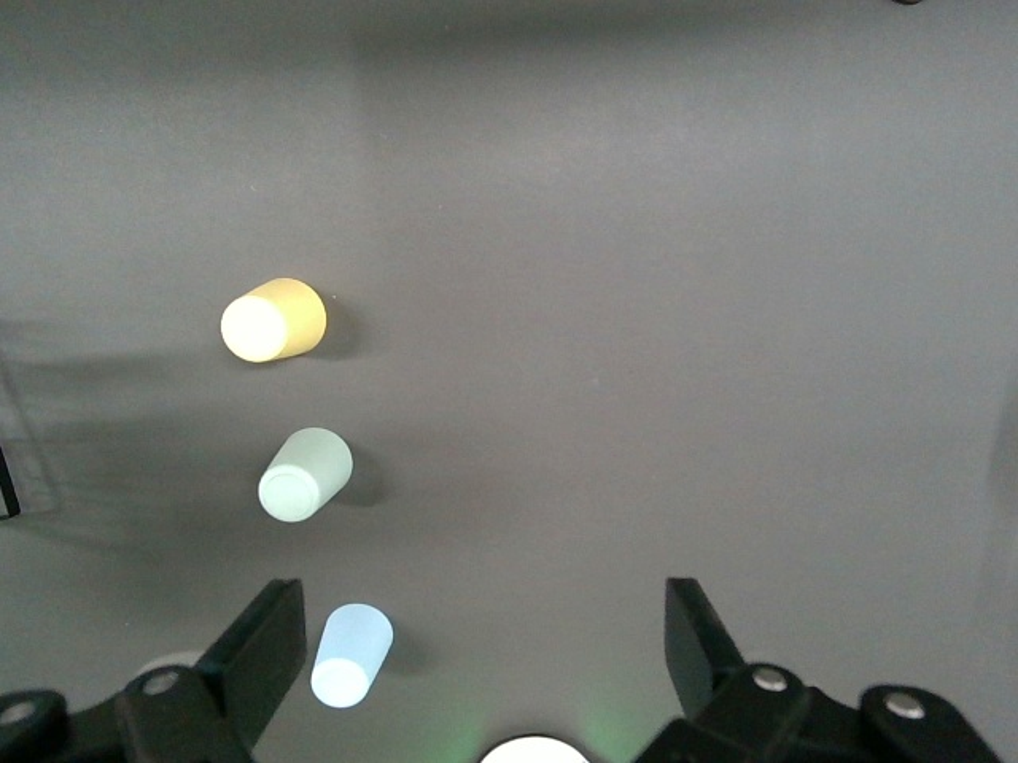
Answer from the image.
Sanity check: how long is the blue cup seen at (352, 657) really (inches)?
Best guess, 4 inches.
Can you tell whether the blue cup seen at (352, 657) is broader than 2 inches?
yep
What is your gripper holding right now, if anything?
My gripper isn't holding anything.
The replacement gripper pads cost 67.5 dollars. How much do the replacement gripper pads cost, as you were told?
The replacement gripper pads cost 67.5 dollars.
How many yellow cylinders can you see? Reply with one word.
One
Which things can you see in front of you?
I can see a yellow cylinder, a pale green cylinder, a light blue cylinder, a bright white rounded object at the bottom edge and my black gripper fingers on a grey surface.
